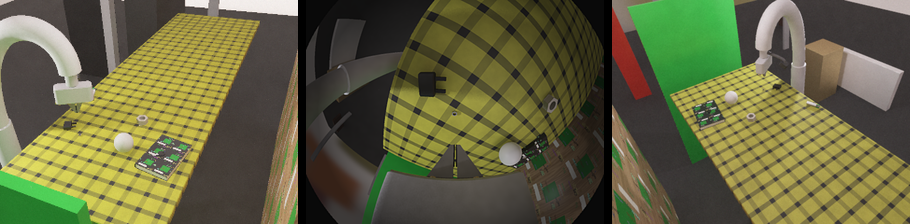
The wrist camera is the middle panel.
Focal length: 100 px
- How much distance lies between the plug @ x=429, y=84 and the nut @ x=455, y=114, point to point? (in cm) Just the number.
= 8.1
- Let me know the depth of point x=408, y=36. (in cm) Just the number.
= 74.7
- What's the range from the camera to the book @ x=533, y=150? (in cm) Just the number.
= 25.7
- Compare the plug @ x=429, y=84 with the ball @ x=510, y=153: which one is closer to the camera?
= plug
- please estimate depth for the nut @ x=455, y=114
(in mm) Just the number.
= 203
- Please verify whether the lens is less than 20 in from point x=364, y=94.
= No.
